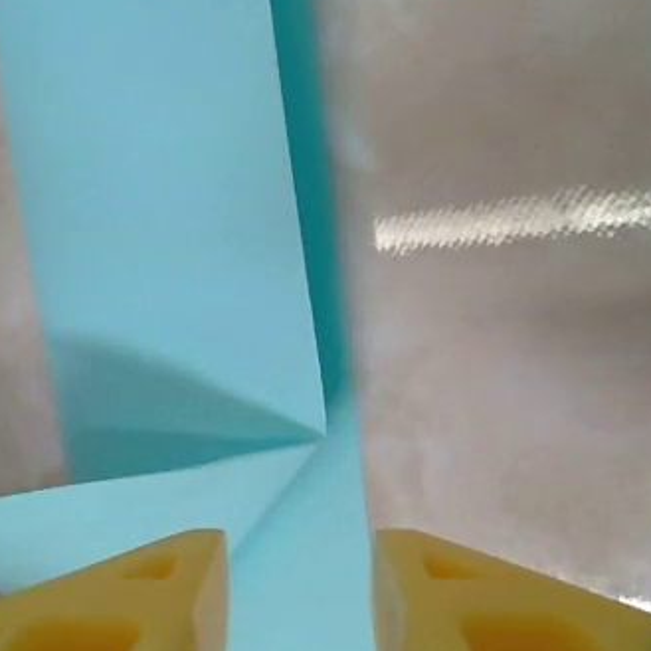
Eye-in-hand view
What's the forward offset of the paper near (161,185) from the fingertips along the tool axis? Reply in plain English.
The gripper's remaining advance to be level with the paper near (161,185) is 87 millimeters.
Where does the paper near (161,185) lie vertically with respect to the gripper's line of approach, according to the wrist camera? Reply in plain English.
The gripper-frame vertical offset from the gripper line to the paper near (161,185) comes out to 17 millimeters up.
